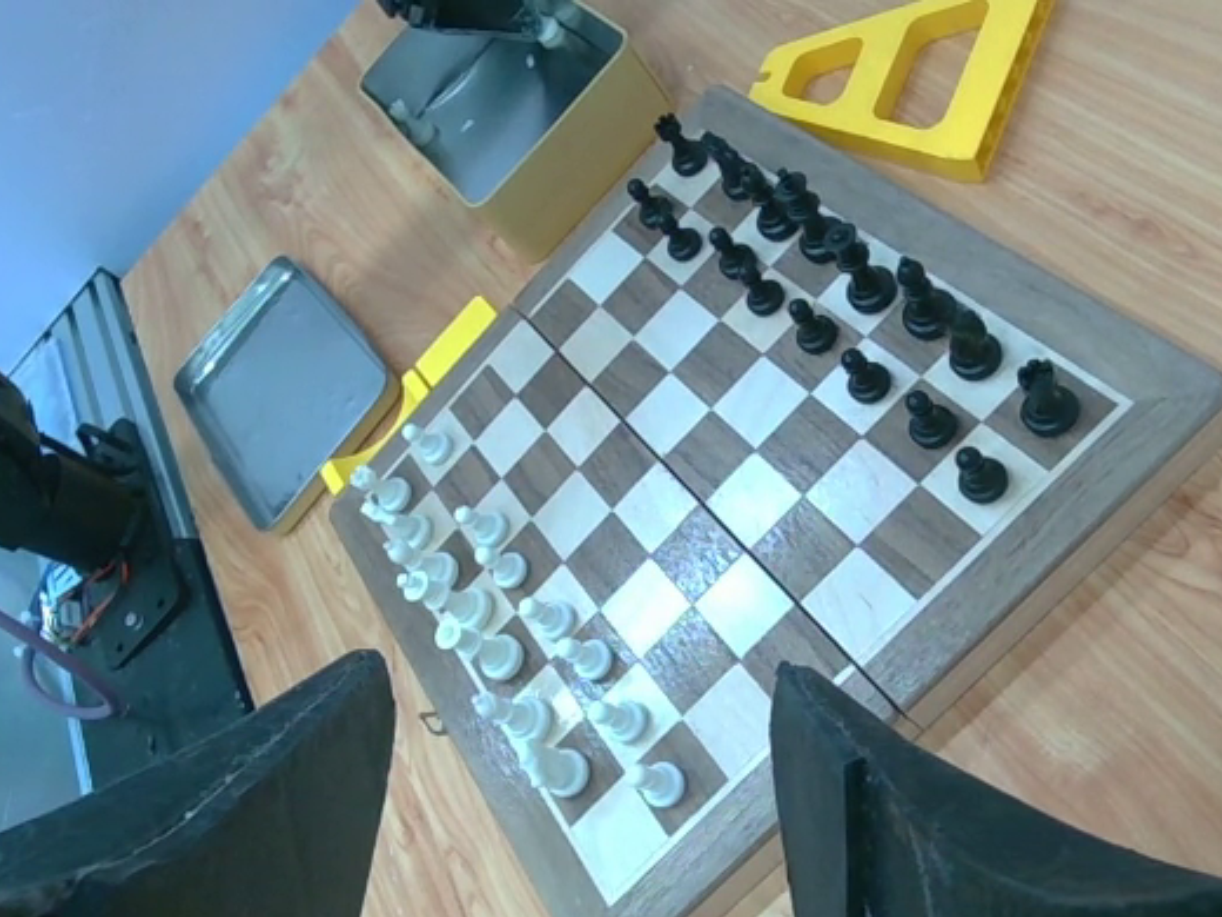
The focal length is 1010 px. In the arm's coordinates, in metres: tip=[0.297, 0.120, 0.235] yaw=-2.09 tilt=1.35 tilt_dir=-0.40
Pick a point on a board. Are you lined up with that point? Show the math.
Board: at (741, 523)
Spot straight below the gripper: (942, 874)
Gap right in the picture ≈ -0.051 m
Gap up in the picture ≈ 0.128 m
Picture right, in the arm's axes = (cos(yaw), sin(yaw)) = (cos(-2.09), sin(-2.09)) = (-0.496, -0.868)
Picture up, in the arm's axes = (-sin(yaw), cos(yaw)) = (0.868, -0.496)
Move = gap right × picture right + gap up × picture up = -0.051 × (-0.496, -0.868) + 0.128 × (0.868, -0.496) = (0.136, -0.019) m
New position = tip + move = (0.297, 0.120) + (0.136, -0.019) = (0.433, 0.101) m
Length of the move = √(0.136² + (-0.019)²) = 0.137 m
Lined up (within 0.02 m)? 0.137 ≥ 0.02, so no
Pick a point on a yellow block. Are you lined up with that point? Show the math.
Yellow block: at (873, 45)
Spot straight below the gripper: (942, 874)
Gap right in the picture ≈ 0.023 m, ignoring height (the point only appears left of the landing spot because of the viewpoint)
Gap up in the picture ≈ 0.351 m
Picture right, in the arm's axes = (cos(yaw), sin(yaw)) = (cos(-2.09), sin(-2.09)) = (-0.496, -0.868)
Picture up, in the arm's axes = (-sin(yaw), cos(yaw)) = (0.868, -0.496)
Move = gap right × picture right + gap up × picture up = 0.023 × (-0.496, -0.868) + 0.351 × (0.868, -0.496) = (0.293, -0.194) m
New position = tip + move = (0.297, 0.120) + (0.293, -0.194) = (0.590, -0.074) m
Length of the move = √(0.293² + (-0.194)²) = 0.351 m
Lined up (within 0.02 m)? 0.351 ≥ 0.02, so no
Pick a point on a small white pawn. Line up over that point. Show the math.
Small white pawn: at (492, 652)
Spot straight below the gripper: (942, 874)
Gap right in the picture ≈ -0.166 m
Gap up in the picture ≈ 0.099 m
Picture right, in the arm's axes = (cos(yaw), sin(yaw)) = (cos(-2.09), sin(-2.09)) = (-0.496, -0.868)
Picture up, in the arm's axes = (-sin(yaw), cos(yaw)) = (0.868, -0.496)
Move = gap right × picture right + gap up × picture up = -0.166 × (-0.496, -0.868) + 0.099 × (0.868, -0.496) = (0.168, 0.095) m
New position = tip + move = (0.297, 0.120) + (0.168, 0.095) = (0.465, 0.215) m
Length of the move = √(0.168² + 0.095²) = 0.193 m
Lined up to begin with (within 0.02 m)? 0.193 ≥ 0.02, so no
